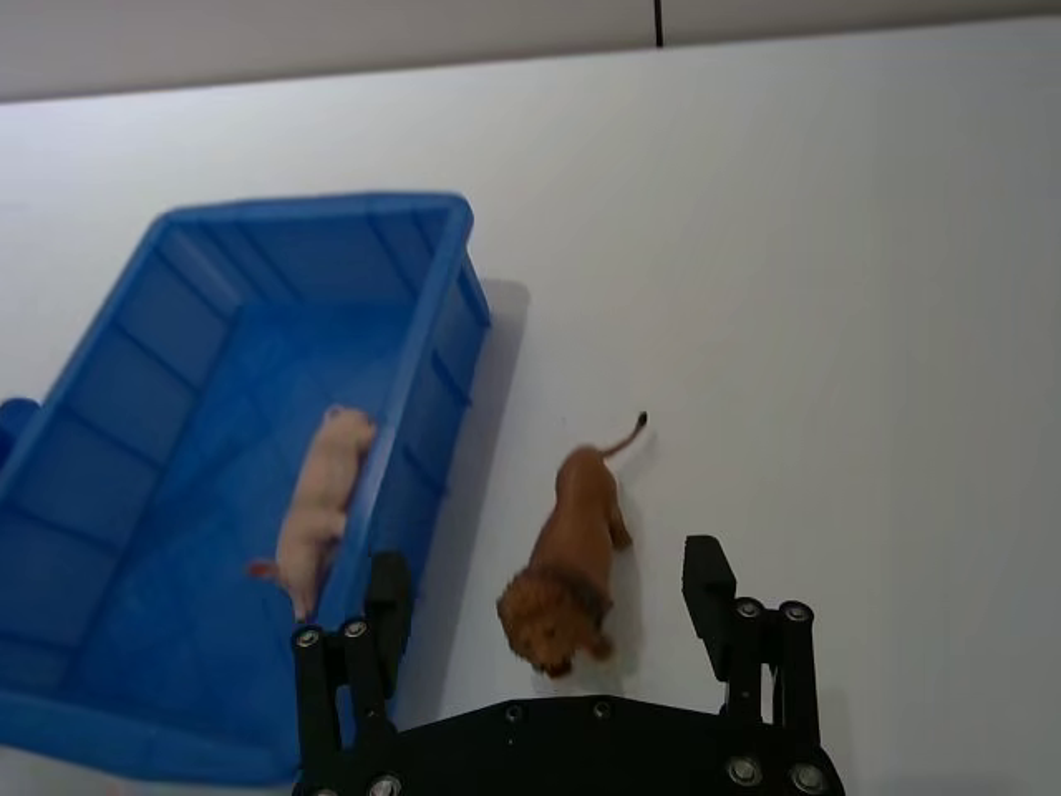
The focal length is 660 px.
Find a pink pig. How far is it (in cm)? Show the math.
Pixel: (315, 523)
Edges: (282, 586), (367, 415)
Size in the image = √((367 − 282)² + (586 − 415)²) = 191 px
True size ≈ 7.9 cm
Depth = focal length × true size / size in the image = 660 × 7.9 / 191 = 27.3 cm
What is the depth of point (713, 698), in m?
0.237
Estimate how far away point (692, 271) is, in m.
0.338
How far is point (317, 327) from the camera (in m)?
0.370
